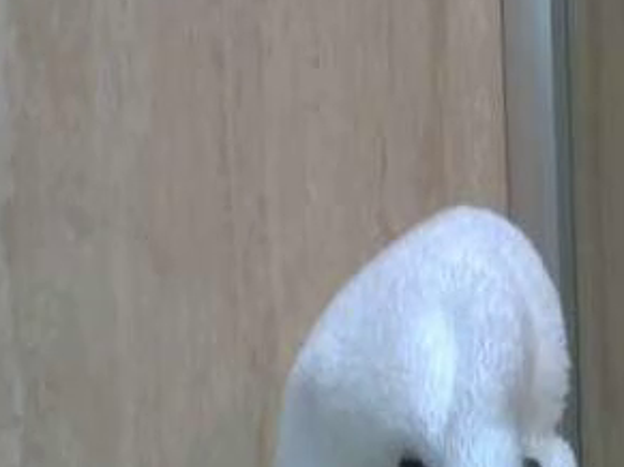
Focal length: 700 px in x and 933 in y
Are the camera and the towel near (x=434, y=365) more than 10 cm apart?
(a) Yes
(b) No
a
